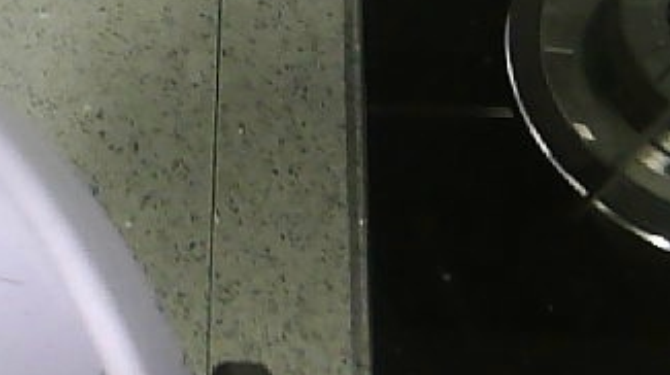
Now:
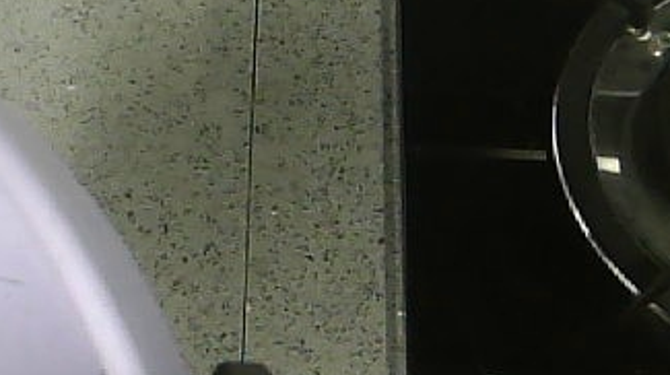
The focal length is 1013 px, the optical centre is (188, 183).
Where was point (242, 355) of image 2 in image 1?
[210, 261]
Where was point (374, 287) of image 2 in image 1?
[336, 196]
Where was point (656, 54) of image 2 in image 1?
out of view
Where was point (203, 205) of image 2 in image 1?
[171, 123]
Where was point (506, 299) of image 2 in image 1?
[461, 204]
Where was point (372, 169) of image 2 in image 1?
[334, 88]
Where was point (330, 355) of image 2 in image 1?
[294, 259]
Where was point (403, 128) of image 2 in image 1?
[363, 47]
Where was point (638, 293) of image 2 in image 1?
[586, 194]
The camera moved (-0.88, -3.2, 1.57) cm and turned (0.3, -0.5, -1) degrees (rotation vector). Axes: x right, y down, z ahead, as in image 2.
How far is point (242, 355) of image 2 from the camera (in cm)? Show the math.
In image 1: (210, 261)
Lens distortion: small
Corrected for the turn = (210, 261) rotated by (-0.3, 0.5, 1) degrees = (217, 267)
Disparity in y = 267 - 355 = -88 px
Pixels from centre = 267 - 183 = 84 px
Depth = (focal length * move down - pixels from centre * move ahead) / disparity = (1013 * (-3.2) - 84 * 1.57) / (-88) = (-3241.6 - 131.88) / (-88) = -3373.48 / (-88) = 38.3 cm
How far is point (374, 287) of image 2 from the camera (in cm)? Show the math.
In image 1: (336, 196)
Lens distortion: small
Corrected for the turn = (336, 196) rotated by (-0.3, 0.5, 1) degrees = (345, 204)
Disparity in y = 204 - 287 = -83 px
Pixels from centre = 204 - 183 = 21 px
Depth = (focal length * move down - pixels from centre * move ahead) / disparity = (1013 * (-3.2) - 21 * 1.57) / (-83) = (-3241.6 - 32.97) / (-83) = -3274.57 / (-83) = 39.5 cm
